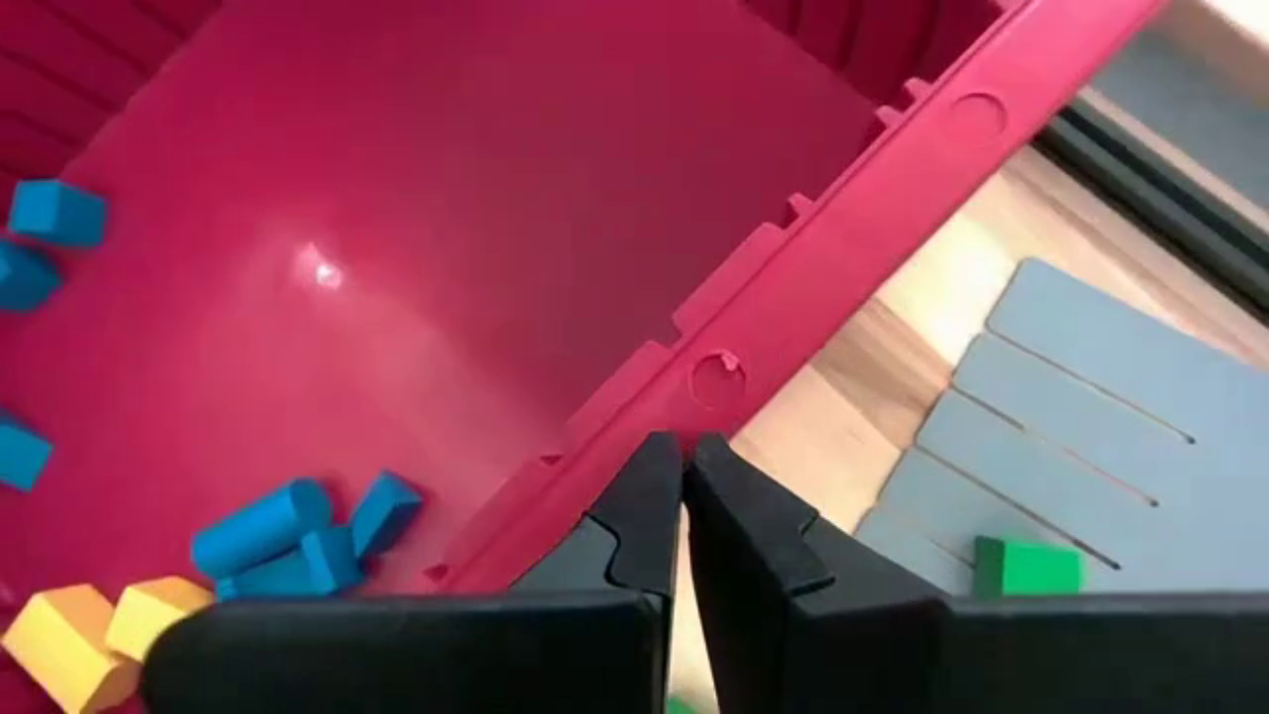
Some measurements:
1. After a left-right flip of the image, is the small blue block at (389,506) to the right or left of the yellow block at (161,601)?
Left
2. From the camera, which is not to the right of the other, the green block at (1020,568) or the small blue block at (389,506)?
The small blue block
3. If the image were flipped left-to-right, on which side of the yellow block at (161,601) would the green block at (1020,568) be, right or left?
Left
